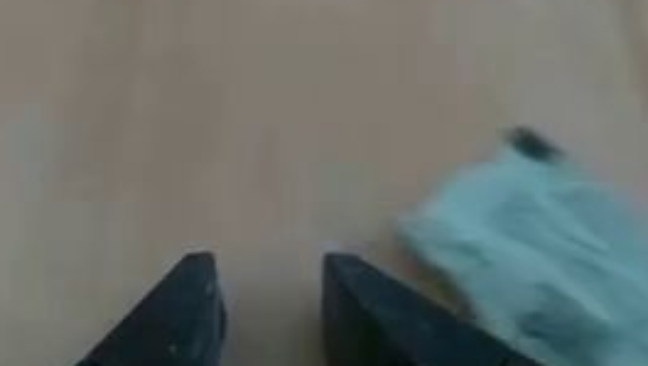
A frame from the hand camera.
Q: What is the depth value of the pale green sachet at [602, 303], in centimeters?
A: Close to 12.6 cm.
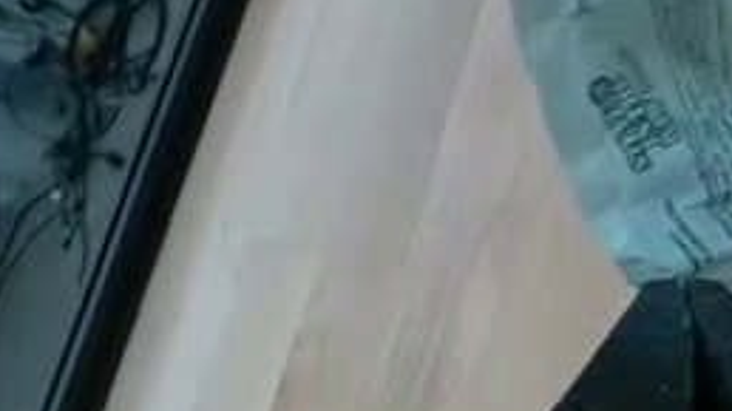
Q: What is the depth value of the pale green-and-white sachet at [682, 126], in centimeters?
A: Close to 10.5 cm.
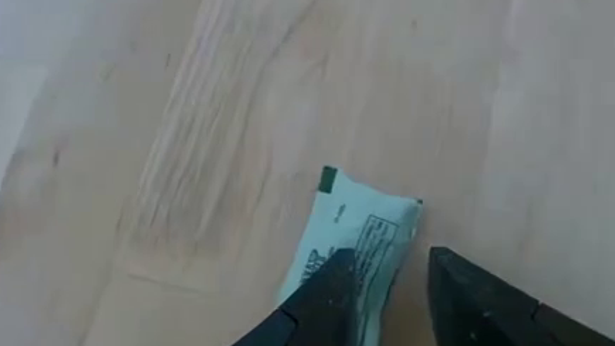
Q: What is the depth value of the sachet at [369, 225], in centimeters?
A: Close to 10.8 cm.
